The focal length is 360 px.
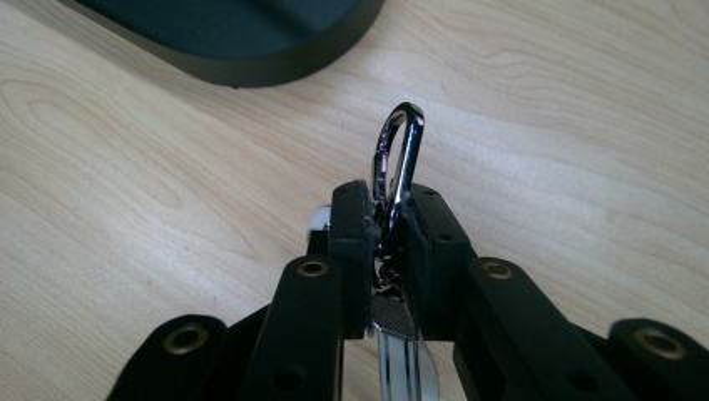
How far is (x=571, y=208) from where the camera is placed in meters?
0.18

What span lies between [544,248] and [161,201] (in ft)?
0.63

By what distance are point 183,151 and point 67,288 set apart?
0.09 metres

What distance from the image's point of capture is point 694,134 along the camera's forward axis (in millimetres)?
182

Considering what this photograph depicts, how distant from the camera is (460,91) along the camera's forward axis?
0.19 meters

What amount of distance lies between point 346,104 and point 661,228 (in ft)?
0.55

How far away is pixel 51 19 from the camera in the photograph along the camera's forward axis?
0.20m

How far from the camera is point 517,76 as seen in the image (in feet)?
0.62

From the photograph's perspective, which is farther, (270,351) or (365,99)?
(365,99)

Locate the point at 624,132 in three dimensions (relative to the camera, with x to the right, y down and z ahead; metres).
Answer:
(0.137, -0.034, 0.183)

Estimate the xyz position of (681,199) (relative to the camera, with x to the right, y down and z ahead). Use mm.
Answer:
(161, 0, 177)

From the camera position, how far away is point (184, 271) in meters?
0.18

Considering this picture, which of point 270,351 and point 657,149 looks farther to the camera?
point 657,149

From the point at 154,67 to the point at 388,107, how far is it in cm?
12.9

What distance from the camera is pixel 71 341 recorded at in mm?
176

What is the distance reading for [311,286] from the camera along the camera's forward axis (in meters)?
0.07

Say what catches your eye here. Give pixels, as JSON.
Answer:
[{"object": "carabiner clip", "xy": [397, 151]}]

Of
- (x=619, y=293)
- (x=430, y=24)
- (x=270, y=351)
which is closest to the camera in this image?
(x=270, y=351)
